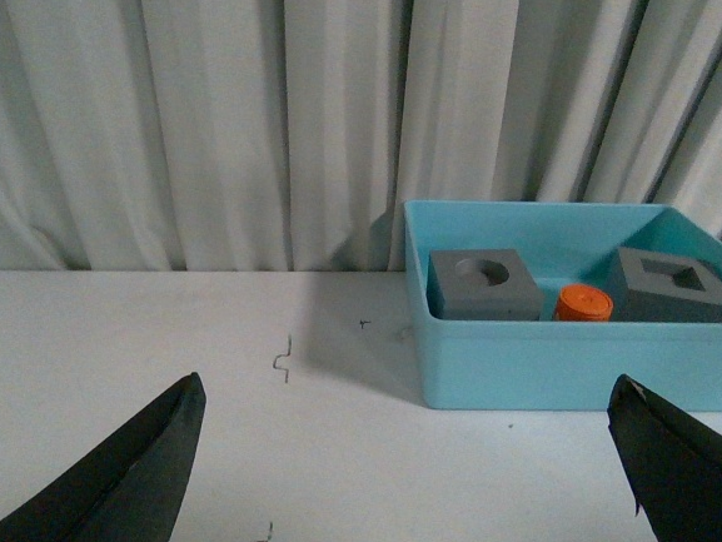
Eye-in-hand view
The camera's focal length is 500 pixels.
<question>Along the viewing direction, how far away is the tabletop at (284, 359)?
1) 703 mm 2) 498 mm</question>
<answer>2)</answer>
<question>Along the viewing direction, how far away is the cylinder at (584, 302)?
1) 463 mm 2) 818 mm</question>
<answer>1)</answer>
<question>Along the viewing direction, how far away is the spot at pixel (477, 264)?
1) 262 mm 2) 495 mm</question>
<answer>2)</answer>
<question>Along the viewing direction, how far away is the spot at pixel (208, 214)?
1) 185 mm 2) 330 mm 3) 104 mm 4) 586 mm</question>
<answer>4)</answer>
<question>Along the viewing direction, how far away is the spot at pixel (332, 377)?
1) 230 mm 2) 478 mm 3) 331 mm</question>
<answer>2)</answer>
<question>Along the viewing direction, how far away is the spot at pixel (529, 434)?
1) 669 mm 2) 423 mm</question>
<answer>2)</answer>
